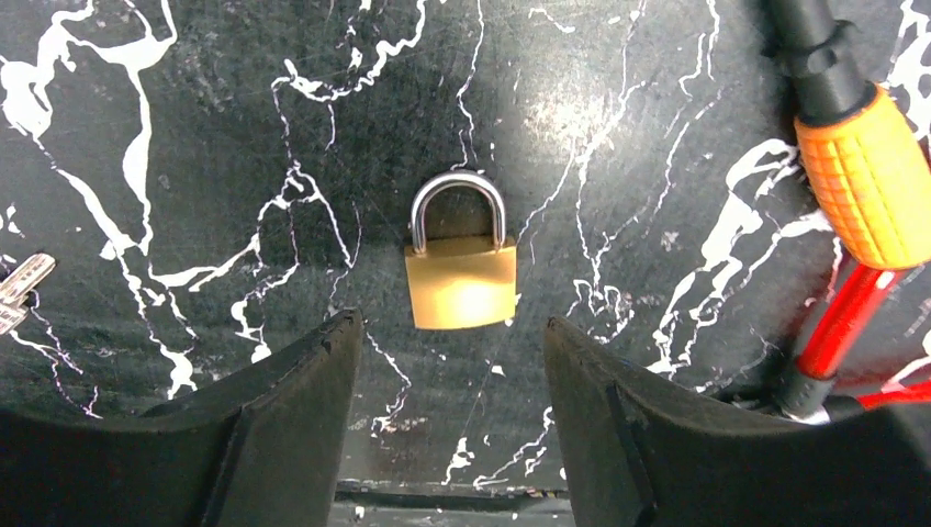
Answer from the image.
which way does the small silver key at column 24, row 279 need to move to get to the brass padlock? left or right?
right
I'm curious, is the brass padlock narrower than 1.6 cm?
No.
